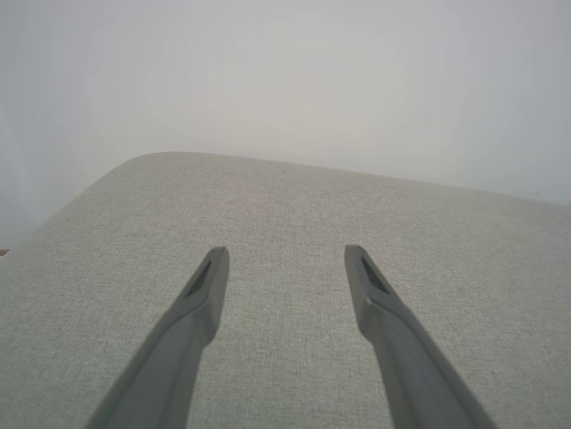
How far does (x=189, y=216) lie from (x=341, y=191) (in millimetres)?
193

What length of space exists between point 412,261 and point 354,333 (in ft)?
0.34

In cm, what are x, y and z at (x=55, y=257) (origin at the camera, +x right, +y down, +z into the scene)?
(-21.0, 3.9, 25.8)

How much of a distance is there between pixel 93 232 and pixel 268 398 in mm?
233

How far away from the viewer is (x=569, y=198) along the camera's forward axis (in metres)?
0.69

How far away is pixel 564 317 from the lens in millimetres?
242

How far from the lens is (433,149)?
625 millimetres

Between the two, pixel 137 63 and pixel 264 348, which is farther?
pixel 137 63

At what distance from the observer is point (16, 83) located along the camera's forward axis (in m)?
0.56

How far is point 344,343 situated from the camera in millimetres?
218

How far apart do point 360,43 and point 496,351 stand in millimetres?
515

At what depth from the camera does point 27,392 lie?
169 millimetres

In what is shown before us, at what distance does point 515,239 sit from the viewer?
1.043ft

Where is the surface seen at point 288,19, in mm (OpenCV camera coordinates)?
(3, -348, 495)

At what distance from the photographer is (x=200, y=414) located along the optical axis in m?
0.18

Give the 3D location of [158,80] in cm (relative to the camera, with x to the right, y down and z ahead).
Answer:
(-25.4, -26.6, 55.8)

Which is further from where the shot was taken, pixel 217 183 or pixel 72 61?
pixel 72 61

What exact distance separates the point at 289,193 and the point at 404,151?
0.38m

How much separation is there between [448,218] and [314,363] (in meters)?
0.24

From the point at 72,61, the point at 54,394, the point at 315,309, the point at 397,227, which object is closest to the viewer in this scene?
the point at 54,394

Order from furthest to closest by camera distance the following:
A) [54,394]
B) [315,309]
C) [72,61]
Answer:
[72,61] > [315,309] > [54,394]

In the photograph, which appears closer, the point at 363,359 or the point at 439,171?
the point at 363,359

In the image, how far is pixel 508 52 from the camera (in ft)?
1.68
